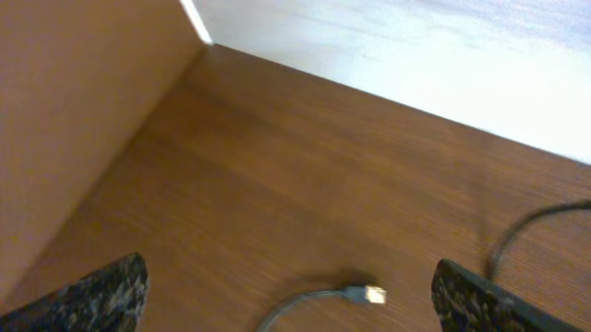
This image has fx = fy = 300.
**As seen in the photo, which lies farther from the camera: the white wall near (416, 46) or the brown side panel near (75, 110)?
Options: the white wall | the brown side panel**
the brown side panel

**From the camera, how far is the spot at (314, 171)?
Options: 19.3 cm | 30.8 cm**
30.8 cm

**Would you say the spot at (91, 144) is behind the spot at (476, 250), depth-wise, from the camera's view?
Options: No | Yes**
Yes

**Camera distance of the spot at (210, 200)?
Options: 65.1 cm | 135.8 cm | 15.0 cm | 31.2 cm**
31.2 cm

